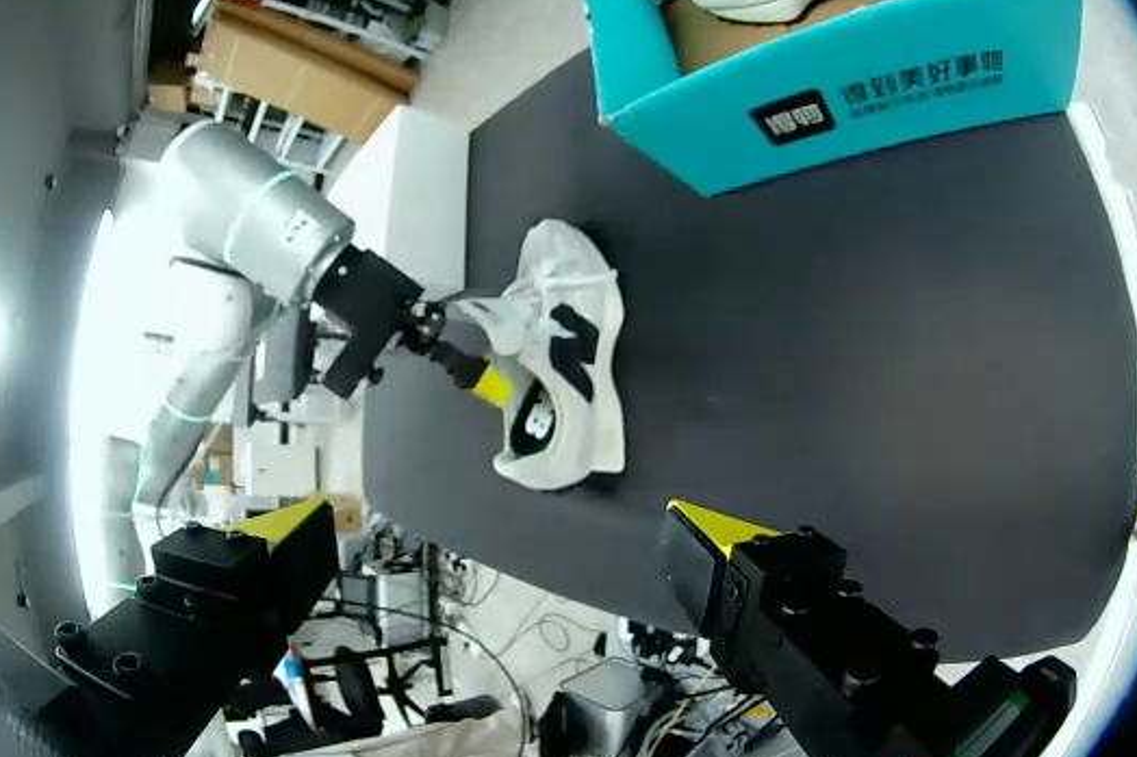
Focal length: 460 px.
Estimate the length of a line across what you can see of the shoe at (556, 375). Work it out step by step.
True size ≈ 25.6 cm
Endpoints: (525, 242), (581, 481)
Size in pixels = √((581 - 525)² + (481 - 242)²) = 245 px
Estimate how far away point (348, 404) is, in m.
3.281
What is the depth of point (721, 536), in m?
0.084
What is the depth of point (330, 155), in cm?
446.2
